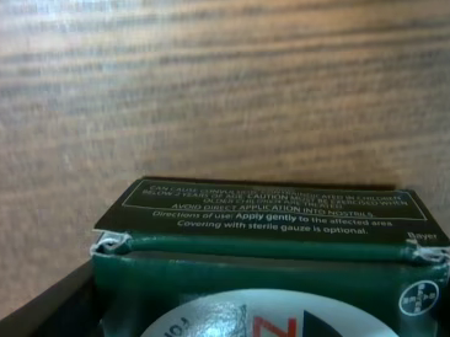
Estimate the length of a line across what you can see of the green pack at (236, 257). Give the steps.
Actual size ≈ 6.1 cm
Opposite edges: (92, 257), (449, 257)
Size in pixels = 449 - 92 = 357 px
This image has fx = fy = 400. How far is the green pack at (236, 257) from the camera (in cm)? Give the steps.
Distance = focal length · actual size / size in pixels = 400 · 6.1 / 357 = 6.8 cm
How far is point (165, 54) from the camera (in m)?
0.08
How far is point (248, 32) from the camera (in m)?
0.08
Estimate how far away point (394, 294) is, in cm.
6.7
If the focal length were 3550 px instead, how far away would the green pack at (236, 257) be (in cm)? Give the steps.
Distance = focal length · actual size / size in pixels = 3550 · 6.1 / 357 = 60.7 cm
